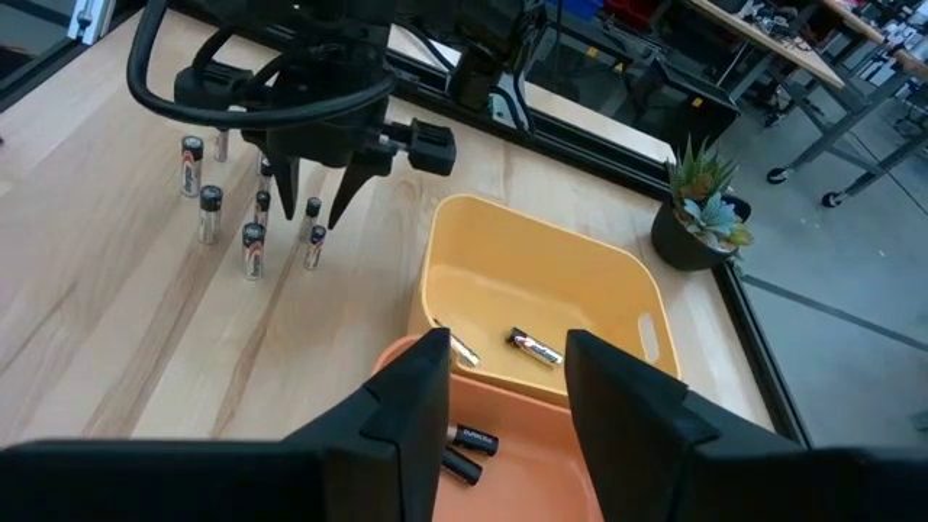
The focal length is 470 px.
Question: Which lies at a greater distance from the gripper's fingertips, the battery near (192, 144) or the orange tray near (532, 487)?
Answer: battery

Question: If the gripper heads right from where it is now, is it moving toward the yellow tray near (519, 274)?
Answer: yes

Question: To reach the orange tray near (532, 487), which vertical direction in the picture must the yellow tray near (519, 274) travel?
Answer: down

